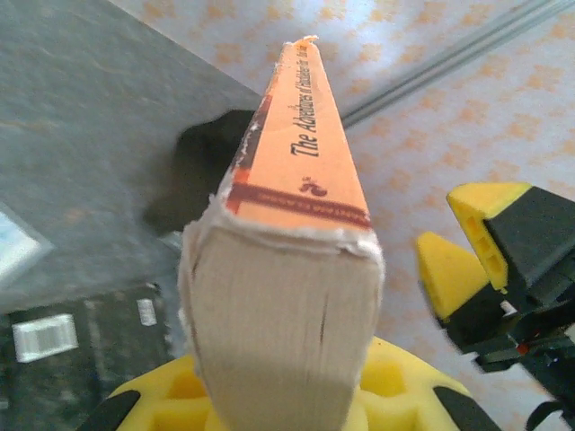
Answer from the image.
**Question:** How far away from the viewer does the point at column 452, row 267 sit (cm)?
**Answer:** About 26.2 cm from the camera.

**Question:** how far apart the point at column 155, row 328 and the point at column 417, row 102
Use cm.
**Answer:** Somewhere around 70.1 cm.

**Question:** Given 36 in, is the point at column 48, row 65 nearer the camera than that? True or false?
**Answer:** True.

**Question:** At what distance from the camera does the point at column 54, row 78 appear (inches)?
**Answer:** That's 15.5 in.

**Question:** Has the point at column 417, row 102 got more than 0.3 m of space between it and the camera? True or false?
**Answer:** True.

